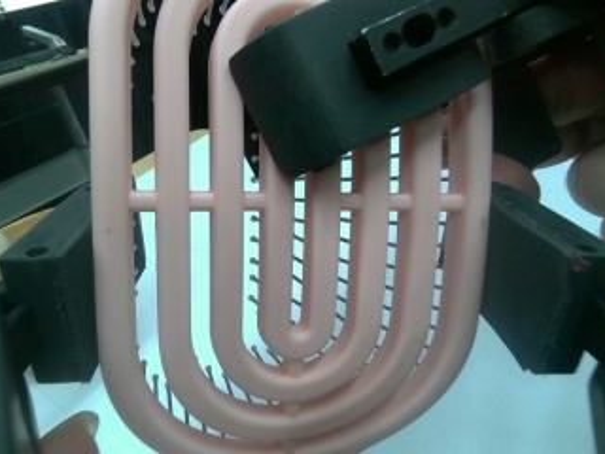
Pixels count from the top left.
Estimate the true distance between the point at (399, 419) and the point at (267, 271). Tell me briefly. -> About 4 cm apart.
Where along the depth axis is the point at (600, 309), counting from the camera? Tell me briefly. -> 7 cm or so.
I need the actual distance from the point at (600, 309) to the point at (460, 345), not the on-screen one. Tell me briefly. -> Approximately 2 cm.
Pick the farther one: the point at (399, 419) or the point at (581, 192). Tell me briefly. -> The point at (581, 192), by depth.
